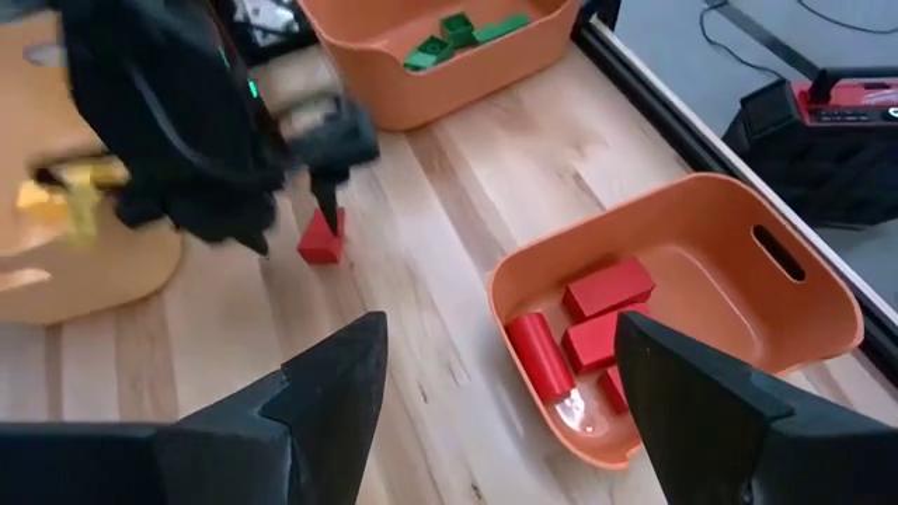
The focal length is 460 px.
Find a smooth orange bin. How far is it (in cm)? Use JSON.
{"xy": [768, 307], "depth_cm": 33.0}
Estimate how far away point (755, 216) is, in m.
0.32
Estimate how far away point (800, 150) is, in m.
1.06
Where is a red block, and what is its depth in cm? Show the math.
Position in the image: (319, 247)
Opposite edges: (304, 234), (342, 236)
Span in the image = √((342 - 304)² + (236 - 234)²) = 38 px
Physical span ≈ 3.3 cm
Distance from the camera = focal length × physical span / span in the image = 460 × 3.3 / 38 = 39.9 cm
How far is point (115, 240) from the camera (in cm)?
34.0
